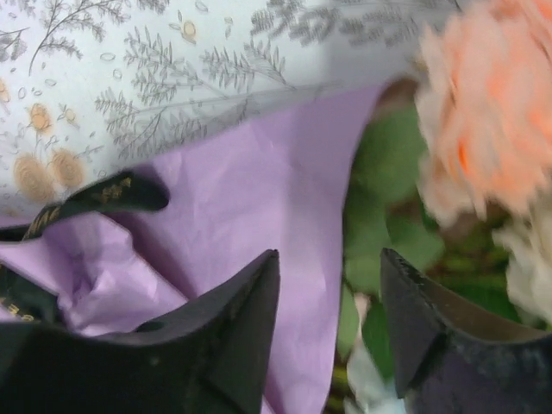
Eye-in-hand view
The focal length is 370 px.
Query: Do we move right or left to line up with the peach bloom at (514,112)?
Result: Right, as far as I can tell.
Query: How far into the scene is the peach bloom at (514,112), counting from the camera? Round it.
Result: About 5 inches.
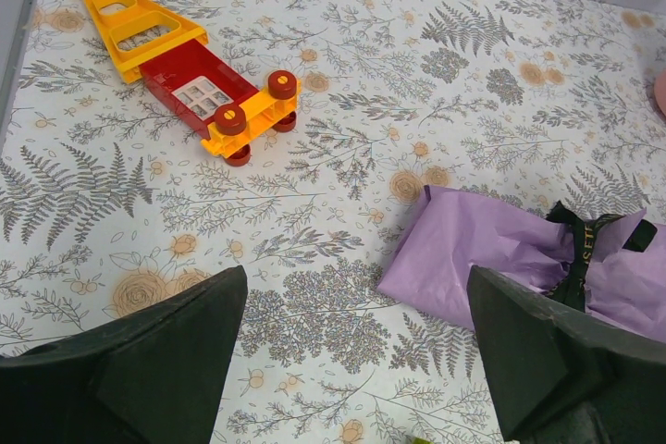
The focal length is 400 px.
Query: Do we move right or left to line up with the wrap at (467,245)?
Result: Right, as far as I can tell.
Query: How far into the scene is the wrap at (467,245), counting from the camera? Round it.
Result: About 15 inches.
